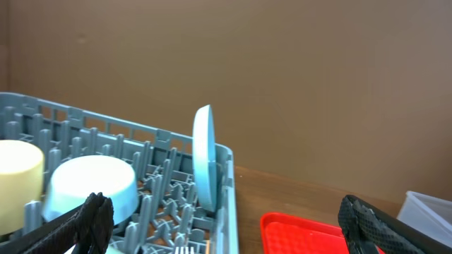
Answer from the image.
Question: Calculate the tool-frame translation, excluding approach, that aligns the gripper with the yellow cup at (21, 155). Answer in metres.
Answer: left by 0.223 m; down by 0.065 m

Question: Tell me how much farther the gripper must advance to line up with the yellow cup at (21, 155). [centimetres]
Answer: 13.8 cm

